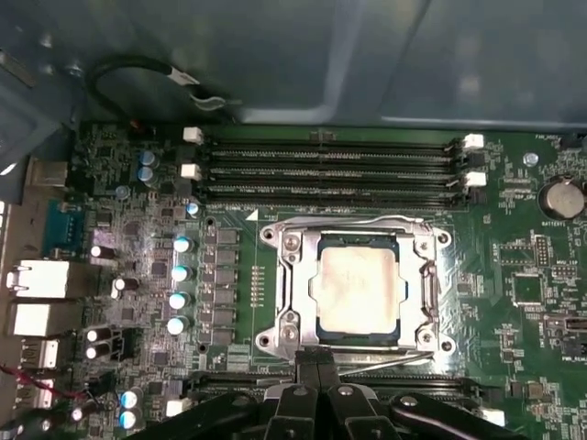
For my depth test, please say which of pixel x=305, y=79 and pixel x=389, y=226 is the farther object. Reply in plain English.

Pixel x=389, y=226 is deeper.

Depth of pixel x=449, y=181 from the viewer, in centimetres? Reply in plain English.

19.6 centimetres or so.

How far off is pixel x=308, y=241 from whoever took this picture, in centimetres? Reply in plain English.

19.0 centimetres.

Give me the range from the camera to pixel x=171, y=66. (Unit: centimetres) Reply in plain English.

16.0 centimetres.

What is the distance between the camera and pixel x=296, y=365, in centimetres? Reply in plain English.

It's roughly 14.2 centimetres from the lens.

Tell me how far into the scene pixel x=579, y=185 sits, measured from the camera. (Unit: centimetres) Reply in plain English.

I'd estimate 19.6 centimetres.

